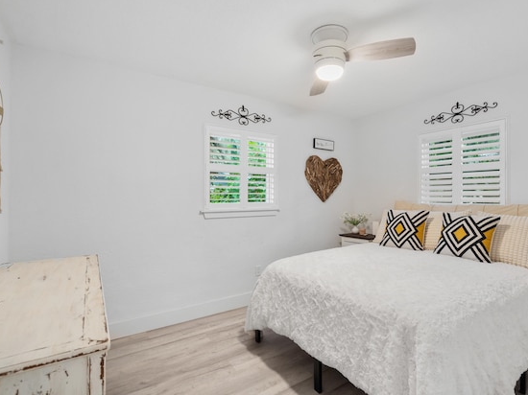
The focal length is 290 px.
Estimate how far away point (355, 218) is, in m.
4.070
